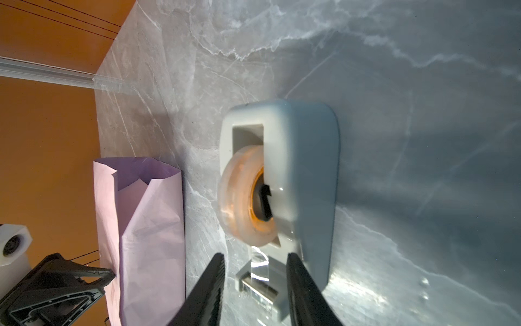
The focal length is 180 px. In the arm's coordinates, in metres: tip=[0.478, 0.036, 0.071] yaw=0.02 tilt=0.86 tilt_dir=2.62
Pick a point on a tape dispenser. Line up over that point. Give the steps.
Tape dispenser: at (310, 169)
Going straight down, the gripper lands at: (275, 247)
Gap right in the image: about 0.022 m
Gap up in the image: about 0.046 m
Image right, in the arm's axes = (cos(yaw), sin(yaw)) = (cos(0.02), sin(0.02)) = (1.000, 0.020)
Image up, in the arm's axes = (-sin(yaw), cos(yaw)) = (-0.020, 1.000)
Move = gap right * image right + gap up * image up = 0.022 * (1.000, 0.020) + 0.046 * (-0.020, 1.000) = (0.021, 0.046) m
New position = tip + move = (0.478, 0.036) + (0.021, 0.046) = (0.499, 0.082) m
Distance to move = sqrt(0.021^2 + 0.046^2) = 0.051 m
Lined up before moving (within 0.02 m)? 0.051 >= 0.02, so no
